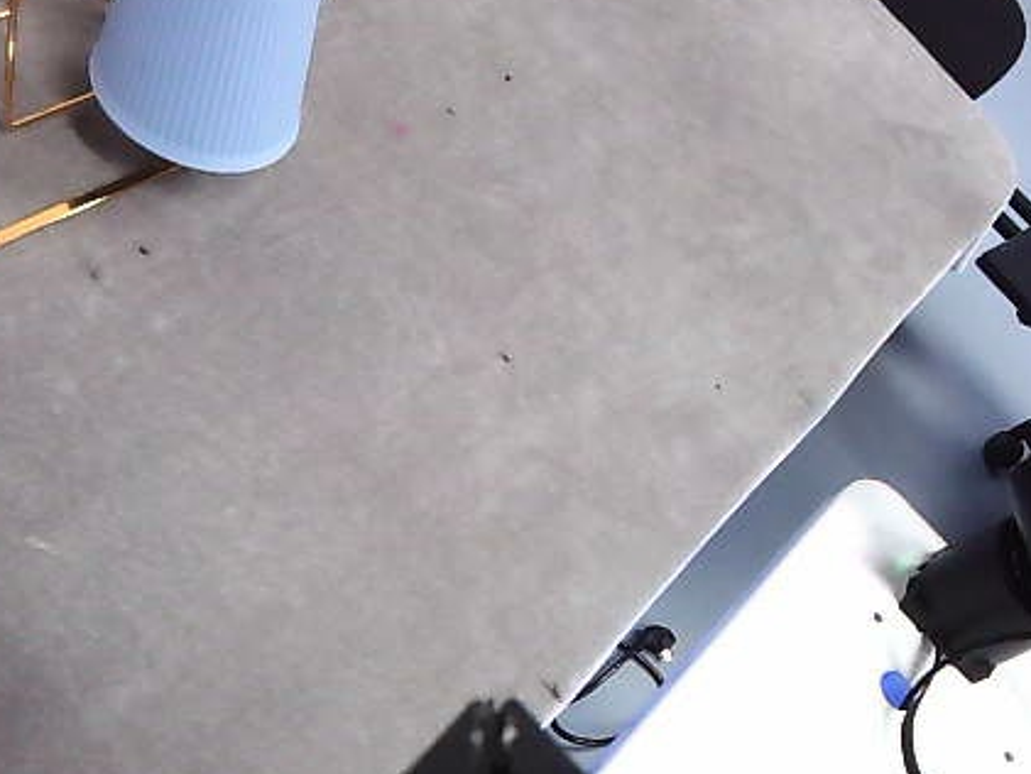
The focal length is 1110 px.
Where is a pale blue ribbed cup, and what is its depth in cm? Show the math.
Position in the image: (199, 60)
Edge pixels: (107, 22), (310, 55)
Size in pixels = √((310 − 107)² + (55 − 22)²) = 206 px
True size ≈ 7.3 cm
Distance = focal length × true size / size in pixels = 1110 × 7.3 / 206 = 39.3 cm
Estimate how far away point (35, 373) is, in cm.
41.6
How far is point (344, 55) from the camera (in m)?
0.560
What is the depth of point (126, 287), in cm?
44.8
